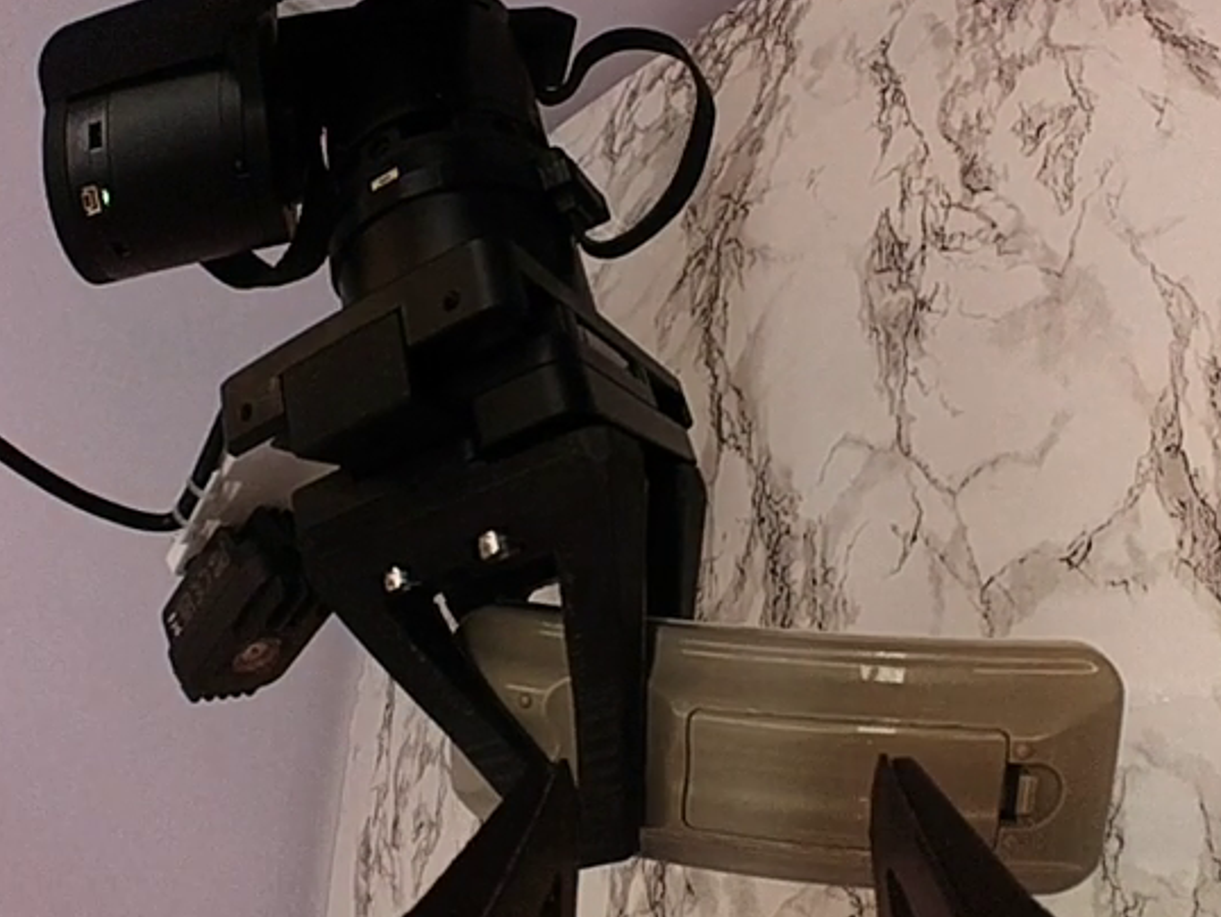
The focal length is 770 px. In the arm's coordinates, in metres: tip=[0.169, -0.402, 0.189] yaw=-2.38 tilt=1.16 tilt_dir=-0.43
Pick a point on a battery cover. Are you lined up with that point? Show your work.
Battery cover: at (847, 745)
Where the gripper would land if it went straight down: (860, 804)
Offset right in the image ≈ 0.000 m
Offset up in the image ≈ 0.011 m
Image right, in the arm's axes = (cos(yaw), sin(yaw)) = (cos(-2.38), sin(-2.38)) = (-0.724, -0.690)
Image up, in the arm's axes = (-sin(yaw), cos(yaw)) = (0.690, -0.724)
Move = offset right × image right + offset up × image up = 0.000 × (-0.724, -0.690) + 0.011 × (0.690, -0.724) = (0.008, -0.008) m
Goal = tip + move = (0.169, -0.402) + (0.008, -0.008) = (0.177, -0.410) m
Length of the move = √(0.008² + (-0.008)²) = 0.011 m
Lined up (within 0.02 m)? 0.011 < 0.02, so yes
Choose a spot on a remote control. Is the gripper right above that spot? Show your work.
Remote control: at (1070, 697)
Where the gripper would land if it went straight down: (860, 804)
Offset right in the image ≈ 0.035 m
Offset up in the image ≈ 0.014 m
Image right, in the arm's axes = (cos(yaw), sin(yaw)) = (cos(-2.38), sin(-2.38)) = (-0.724, -0.690)
Image up, in the arm's axes = (-sin(yaw), cos(yaw)) = (0.690, -0.724)
Move = offset right × image right + offset up × image up = 0.035 × (-0.724, -0.690) + 0.014 × (0.690, -0.724) = (-0.016, -0.034) m
Goal = tip + move = (0.169, -0.402) + (-0.016, -0.034) = (0.153, -0.436) m
Length of the move = √((-0.016)² + (-0.034)²) = 0.038 m
Lined up (within 0.02 m)? 0.038 ≥ 0.02, so no
